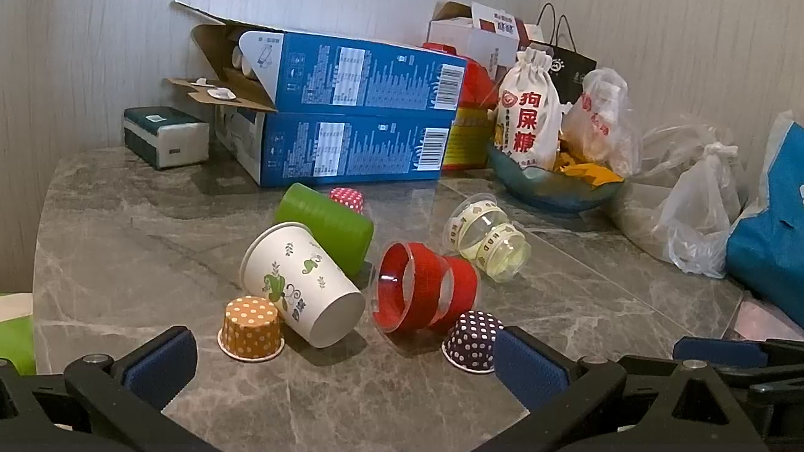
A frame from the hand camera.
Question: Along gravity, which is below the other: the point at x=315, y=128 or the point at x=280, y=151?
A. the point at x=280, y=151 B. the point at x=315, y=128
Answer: A

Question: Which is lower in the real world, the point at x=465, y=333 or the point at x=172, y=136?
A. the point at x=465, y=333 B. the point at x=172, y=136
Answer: A

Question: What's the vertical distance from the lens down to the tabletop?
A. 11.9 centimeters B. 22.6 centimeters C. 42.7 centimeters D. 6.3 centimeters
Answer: B

